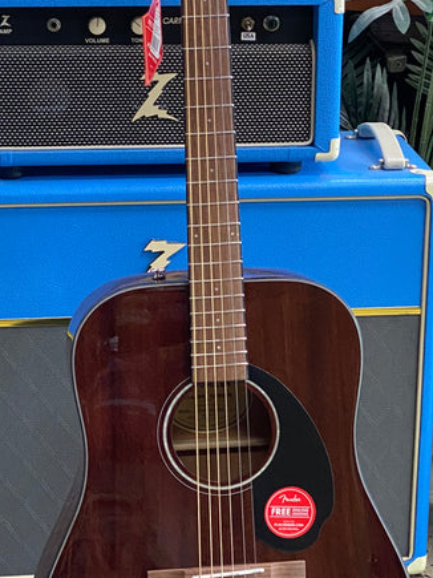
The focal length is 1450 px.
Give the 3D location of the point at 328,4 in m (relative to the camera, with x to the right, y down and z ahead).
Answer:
(0.16, -0.41, 2.10)

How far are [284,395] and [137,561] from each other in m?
0.26

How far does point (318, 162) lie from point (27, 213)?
1.51ft

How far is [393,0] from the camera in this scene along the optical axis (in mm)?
2350

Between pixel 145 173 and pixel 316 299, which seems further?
pixel 145 173

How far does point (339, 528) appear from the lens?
171 cm

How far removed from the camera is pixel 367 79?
8.60ft

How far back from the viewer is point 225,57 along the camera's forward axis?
1704 millimetres

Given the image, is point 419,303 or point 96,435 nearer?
point 96,435

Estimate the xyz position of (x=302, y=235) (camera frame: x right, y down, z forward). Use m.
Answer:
(0.13, -0.08, 2.19)

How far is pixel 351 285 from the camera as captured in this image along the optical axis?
222 centimetres

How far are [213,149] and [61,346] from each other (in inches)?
23.7

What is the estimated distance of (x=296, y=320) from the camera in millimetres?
1696

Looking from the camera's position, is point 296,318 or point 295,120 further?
point 295,120

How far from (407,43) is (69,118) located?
2.92ft

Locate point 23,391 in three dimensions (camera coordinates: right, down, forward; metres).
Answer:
(-0.29, 0.16, 2.19)

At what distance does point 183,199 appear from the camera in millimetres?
2159

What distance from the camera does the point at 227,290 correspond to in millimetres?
1656

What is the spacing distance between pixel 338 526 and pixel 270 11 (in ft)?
2.60

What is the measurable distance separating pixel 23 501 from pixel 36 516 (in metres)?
0.03

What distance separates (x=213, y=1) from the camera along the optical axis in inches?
66.9
